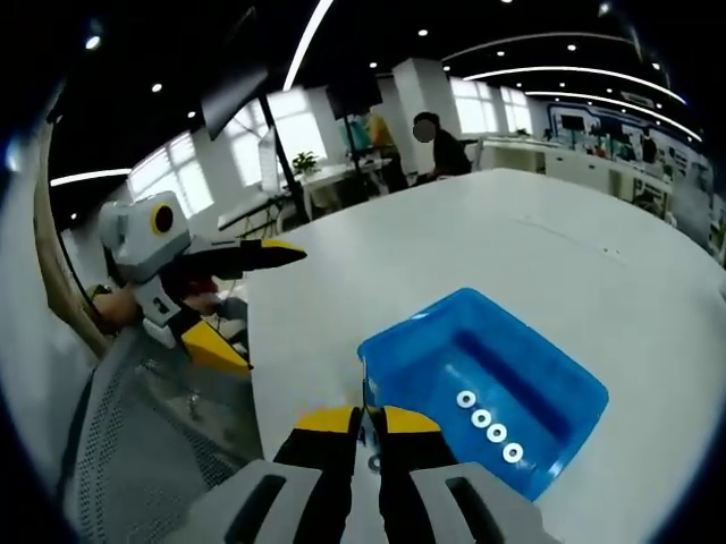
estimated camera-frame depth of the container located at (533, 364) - 15.1 centimetres
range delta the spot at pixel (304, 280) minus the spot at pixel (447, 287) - 10.6 centimetres
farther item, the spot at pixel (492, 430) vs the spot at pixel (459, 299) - The spot at pixel (459, 299)
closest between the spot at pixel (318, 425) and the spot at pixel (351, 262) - The spot at pixel (318, 425)
